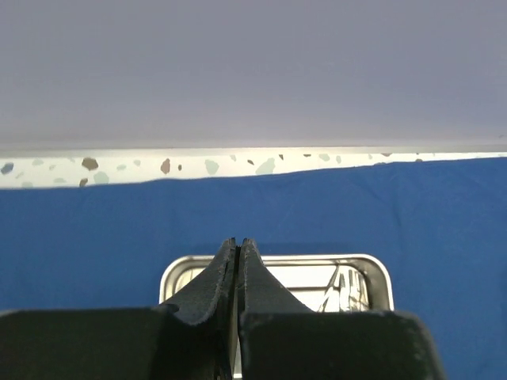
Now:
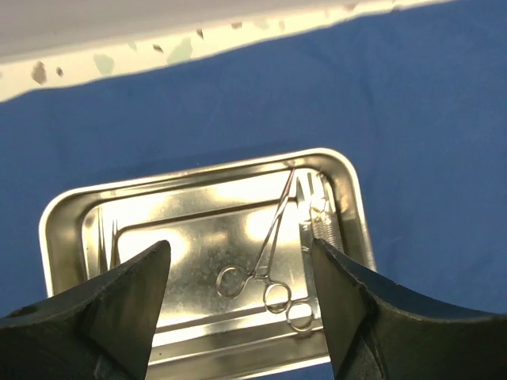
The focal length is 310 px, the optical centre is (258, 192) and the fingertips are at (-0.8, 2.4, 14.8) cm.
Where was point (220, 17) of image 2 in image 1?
[296, 148]
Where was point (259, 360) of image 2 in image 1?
out of view
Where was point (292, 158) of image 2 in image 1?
[339, 258]
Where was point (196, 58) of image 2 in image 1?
[277, 173]
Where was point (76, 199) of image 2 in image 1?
[184, 263]
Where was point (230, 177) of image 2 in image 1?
[292, 264]
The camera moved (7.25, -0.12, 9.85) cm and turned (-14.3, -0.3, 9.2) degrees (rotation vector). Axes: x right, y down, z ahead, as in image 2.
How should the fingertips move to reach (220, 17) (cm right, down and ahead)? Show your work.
Same point in image 1: (296, 148)
Lens distortion: small
Corrected for the turn = (296, 148) rotated by (14.3, 0.3, -9.2) degrees = (286, 58)
Shift in x = 286 - 220 = 66 px
Pixels from centre = 286 - 258 = 28 px
Depth = (focal length × move right - pixels from centre × move ahead) / shift = (310 × 7.25 - 28 × 9.85) / 66 = (2247.5 - 275.8) / 66 = 1971.7 / 66 = 29.9 cm
Right of the camera ≈ -3.7 cm
Down from the camera ≈ -17.1 cm
Offset = (right, down, depth) - fingertips = (-3.7, -17.1, 29.9) - (-0.8, 2.4, 14.8) = (-2.9, -19.5, 15.1) cm
Between the fingers? no
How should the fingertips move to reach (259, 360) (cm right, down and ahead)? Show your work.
Same point in image 1: out of view, so can't triangulate
Estimated depth ≈ 24.5 cm
Right of the camera = (x - centre x) × depth / focal length = (259 - 258) × 24.5 / 310 = 0.1 cm
Down from the camera = (y - centre y) × depth / focal length = (360 - 192) × 24.5 / 310 = 13.3 cm
Offset = (right, down, depth) - fingertips = (0.1, 13.3, 24.5) - (-0.8, 2.4, 14.8) = (0.9, 10.9, 9.7) cm
Between the fingers? no
